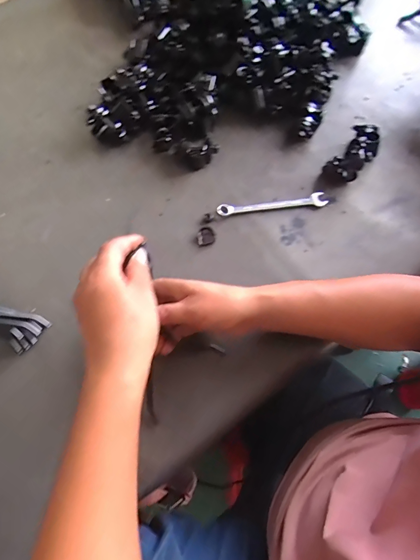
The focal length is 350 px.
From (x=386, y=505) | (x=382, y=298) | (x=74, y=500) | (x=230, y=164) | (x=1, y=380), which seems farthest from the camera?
(x=230, y=164)

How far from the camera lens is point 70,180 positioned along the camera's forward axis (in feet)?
1.803

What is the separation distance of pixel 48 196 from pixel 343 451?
533 mm

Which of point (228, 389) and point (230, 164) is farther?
point (230, 164)

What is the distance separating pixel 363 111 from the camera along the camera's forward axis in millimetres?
605

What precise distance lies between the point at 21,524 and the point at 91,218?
1.323ft

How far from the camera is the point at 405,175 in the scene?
0.558 metres

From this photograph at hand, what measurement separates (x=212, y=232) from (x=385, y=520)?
1.229 feet

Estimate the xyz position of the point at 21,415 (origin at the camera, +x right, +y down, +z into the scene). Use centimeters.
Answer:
(-23.9, 17.2, 44.4)

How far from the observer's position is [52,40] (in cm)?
65.4

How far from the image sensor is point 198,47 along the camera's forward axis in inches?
22.77

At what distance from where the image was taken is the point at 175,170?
565 mm

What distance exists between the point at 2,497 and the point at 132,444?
259mm

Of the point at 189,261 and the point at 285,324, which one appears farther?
the point at 189,261

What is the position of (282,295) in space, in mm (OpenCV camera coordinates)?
(83, 18, 399)

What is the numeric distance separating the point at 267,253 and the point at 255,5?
0.396 m

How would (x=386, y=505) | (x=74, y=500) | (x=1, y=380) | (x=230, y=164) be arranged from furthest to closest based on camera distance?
(x=230, y=164), (x=1, y=380), (x=386, y=505), (x=74, y=500)

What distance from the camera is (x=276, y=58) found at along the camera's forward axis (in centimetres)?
54.8

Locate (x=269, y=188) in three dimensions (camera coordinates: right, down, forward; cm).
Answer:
(9.3, -14.4, 54.9)

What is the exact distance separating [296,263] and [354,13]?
19.16 inches

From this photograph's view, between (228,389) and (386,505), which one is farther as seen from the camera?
(228,389)

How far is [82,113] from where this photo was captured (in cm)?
58.1

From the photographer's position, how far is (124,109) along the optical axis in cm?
55.8
